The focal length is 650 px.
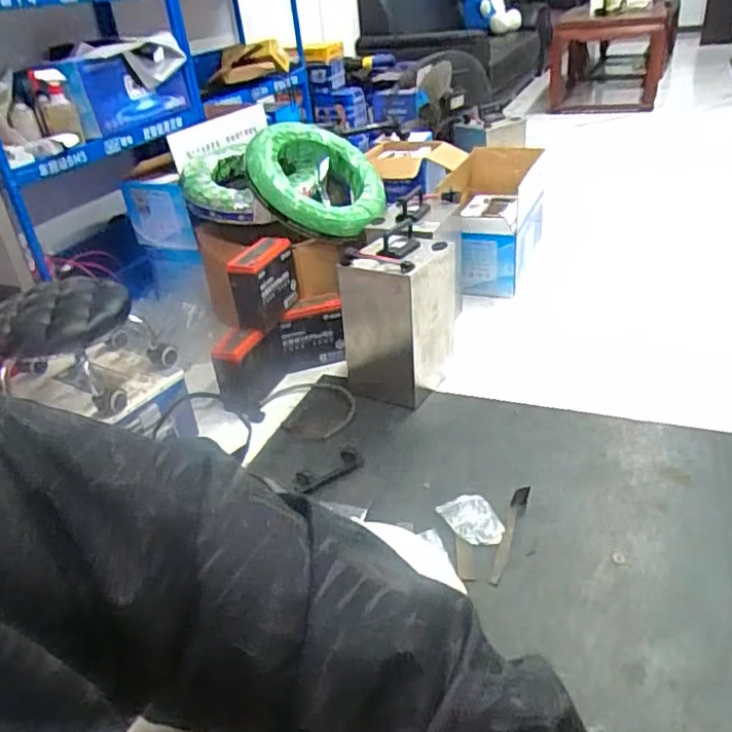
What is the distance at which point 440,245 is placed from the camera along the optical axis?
1.421m

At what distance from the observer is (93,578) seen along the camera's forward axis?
10.74 inches

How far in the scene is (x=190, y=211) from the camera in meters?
1.747

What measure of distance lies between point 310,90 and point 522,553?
2.175m

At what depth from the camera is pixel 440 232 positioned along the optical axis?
170.6cm

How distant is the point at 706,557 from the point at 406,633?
90.1cm

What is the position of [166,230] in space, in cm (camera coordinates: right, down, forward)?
(-57.3, -38.7, 185.2)

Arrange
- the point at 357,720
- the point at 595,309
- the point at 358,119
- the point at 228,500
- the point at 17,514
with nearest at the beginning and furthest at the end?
the point at 17,514
the point at 357,720
the point at 228,500
the point at 595,309
the point at 358,119

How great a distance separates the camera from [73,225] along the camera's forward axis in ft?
6.840

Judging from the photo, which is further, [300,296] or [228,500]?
[300,296]

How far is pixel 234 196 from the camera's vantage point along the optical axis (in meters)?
1.572

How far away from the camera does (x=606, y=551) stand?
3.533ft

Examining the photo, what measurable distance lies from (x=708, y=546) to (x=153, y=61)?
1.751 m

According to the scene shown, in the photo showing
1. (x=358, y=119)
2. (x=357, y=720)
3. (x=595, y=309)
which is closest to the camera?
(x=357, y=720)

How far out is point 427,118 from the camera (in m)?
2.532

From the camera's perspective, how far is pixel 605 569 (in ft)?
3.453

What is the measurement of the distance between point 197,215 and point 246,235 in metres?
0.161

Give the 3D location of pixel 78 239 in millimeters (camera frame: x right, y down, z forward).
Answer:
(-929, -411, 2091)

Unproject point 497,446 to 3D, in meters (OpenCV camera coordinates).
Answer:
(0.270, 0.166, 1.332)

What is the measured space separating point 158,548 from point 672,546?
0.997m

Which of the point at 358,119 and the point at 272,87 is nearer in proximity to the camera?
the point at 272,87

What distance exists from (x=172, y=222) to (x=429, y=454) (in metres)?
1.011

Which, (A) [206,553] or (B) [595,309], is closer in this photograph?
(A) [206,553]
